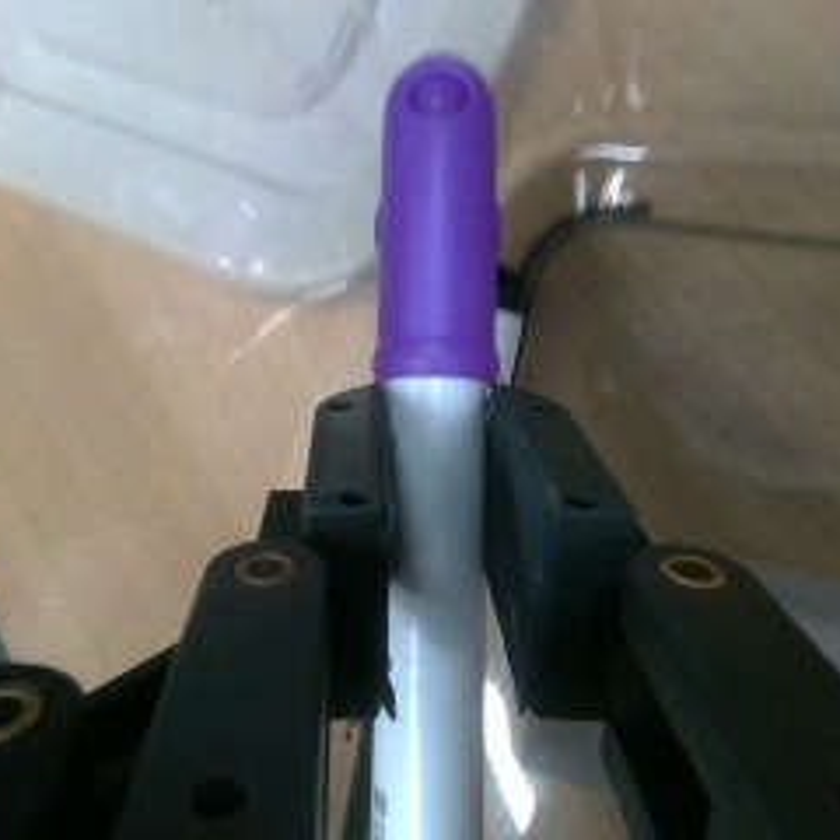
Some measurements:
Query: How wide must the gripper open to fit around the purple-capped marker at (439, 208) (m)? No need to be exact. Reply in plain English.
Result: The breadth of the purple-capped marker at (439, 208) is about 0.02 metres.
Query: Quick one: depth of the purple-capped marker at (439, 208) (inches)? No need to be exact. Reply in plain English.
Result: The purple-capped marker at (439, 208) appears at a camera distance of 4 inches.
